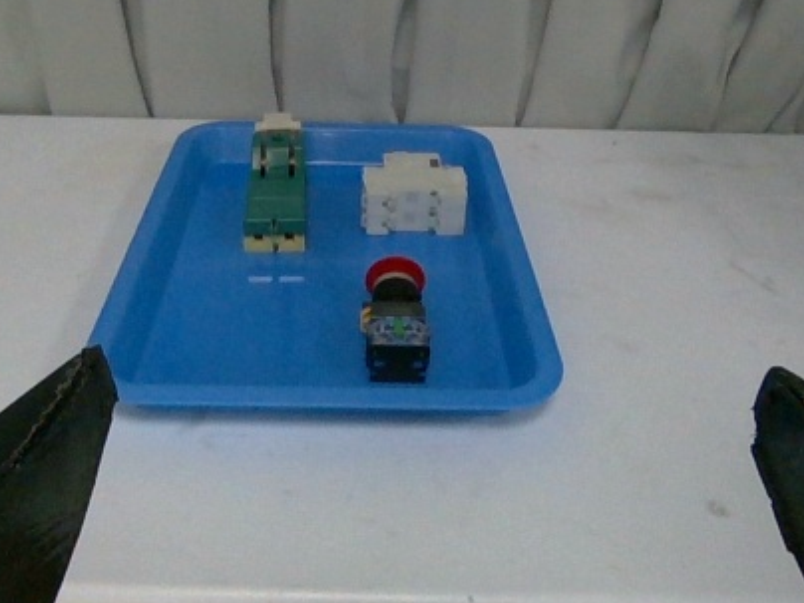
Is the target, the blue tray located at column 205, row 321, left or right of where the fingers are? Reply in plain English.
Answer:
The lateral correction needed for the blue tray located at column 205, row 321 is to the left.
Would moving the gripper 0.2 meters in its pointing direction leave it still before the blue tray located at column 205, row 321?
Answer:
yes
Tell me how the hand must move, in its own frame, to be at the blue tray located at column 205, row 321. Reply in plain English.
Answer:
The hand-frame displacement from the fingertips to the blue tray located at column 205, row 321 is 0.100 meters left, 0.257 meters down and 0.323 meters forward.
